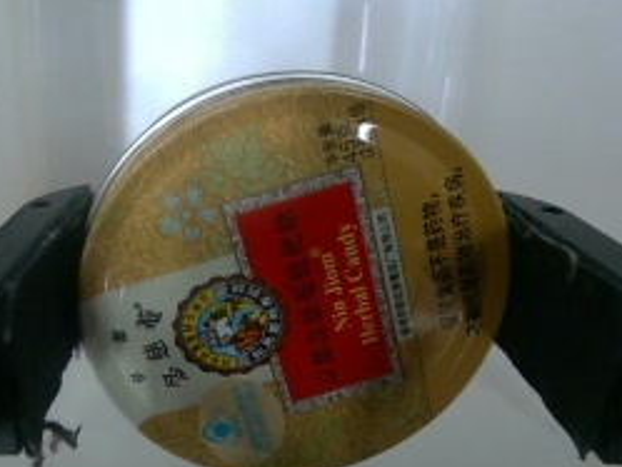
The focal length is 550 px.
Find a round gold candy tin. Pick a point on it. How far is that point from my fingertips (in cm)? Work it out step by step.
Where the fingertips would meet: at (274, 228), depth ≈ 11.2 cm
Round gold candy tin: at (278, 310), depth ≈ 8.4 cm
Forward = object depth − fingertip depth = 8.4 − 11.2 = -2.8 cm
Right of the fingertips ≈ -0.2 cm
Down from the fingertips ≈ 1.1 cm
Straight-line distance = √(forward² + right² + down²) = √((-2.8)² + (-0.2)² + 1.1²) = 3.0 cm
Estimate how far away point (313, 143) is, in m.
0.078
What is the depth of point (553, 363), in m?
0.081
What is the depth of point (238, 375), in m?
0.086
